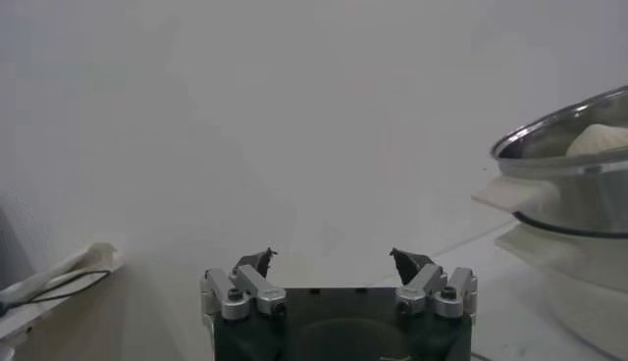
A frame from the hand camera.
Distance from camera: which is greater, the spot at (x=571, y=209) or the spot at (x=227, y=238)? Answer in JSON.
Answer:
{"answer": "spot at (x=227, y=238)"}
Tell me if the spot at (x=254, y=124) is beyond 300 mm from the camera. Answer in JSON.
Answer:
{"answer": true}
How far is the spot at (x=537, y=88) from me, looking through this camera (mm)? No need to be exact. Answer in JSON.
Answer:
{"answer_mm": 624}
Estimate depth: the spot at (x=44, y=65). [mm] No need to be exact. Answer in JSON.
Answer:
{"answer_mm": 585}
